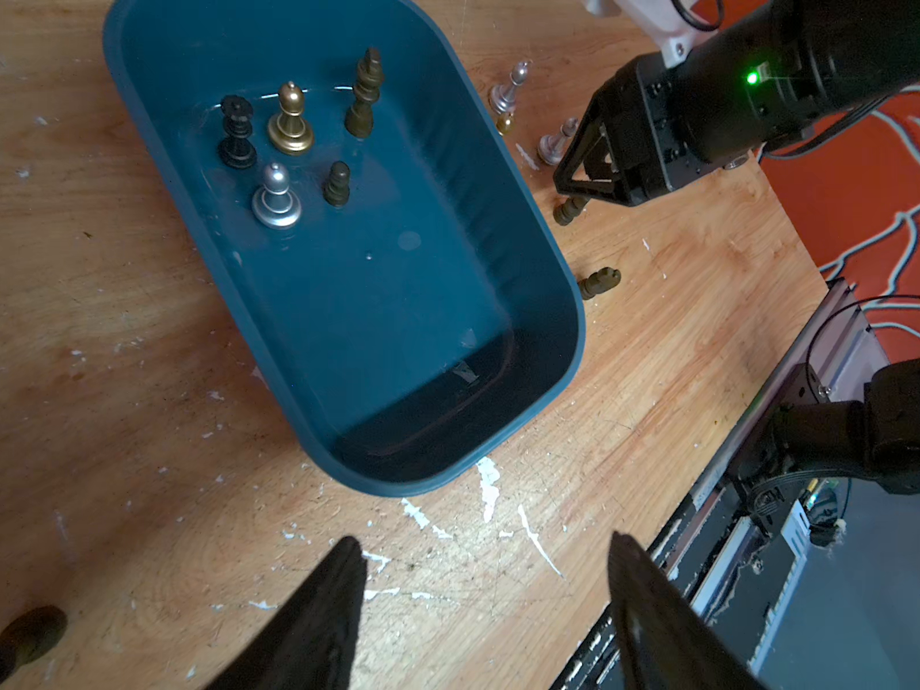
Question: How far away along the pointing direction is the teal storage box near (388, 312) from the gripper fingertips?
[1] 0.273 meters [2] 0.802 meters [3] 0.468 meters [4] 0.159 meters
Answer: [4]

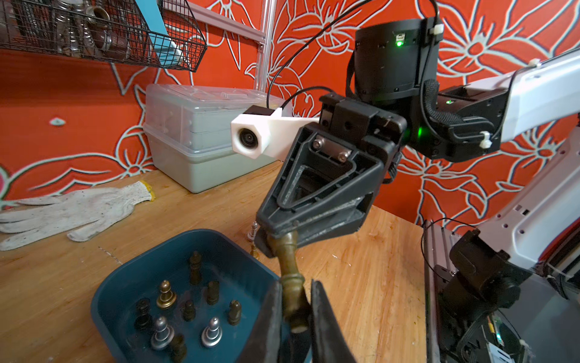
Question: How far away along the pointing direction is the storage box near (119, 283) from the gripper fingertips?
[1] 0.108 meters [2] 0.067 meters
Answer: [1]

